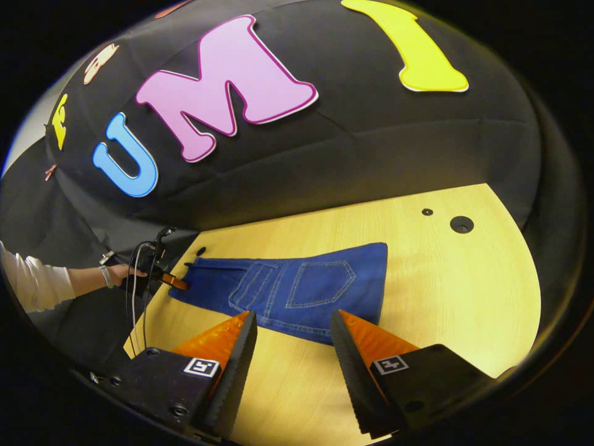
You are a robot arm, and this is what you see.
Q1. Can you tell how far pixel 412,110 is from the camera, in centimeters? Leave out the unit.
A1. 28

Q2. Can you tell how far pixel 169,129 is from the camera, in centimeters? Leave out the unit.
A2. 37

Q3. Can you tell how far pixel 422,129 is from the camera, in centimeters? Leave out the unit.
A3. 31

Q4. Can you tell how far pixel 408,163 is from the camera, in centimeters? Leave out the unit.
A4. 39

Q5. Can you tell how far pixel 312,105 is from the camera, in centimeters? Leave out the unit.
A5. 32

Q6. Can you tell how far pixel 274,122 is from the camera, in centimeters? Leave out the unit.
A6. 36

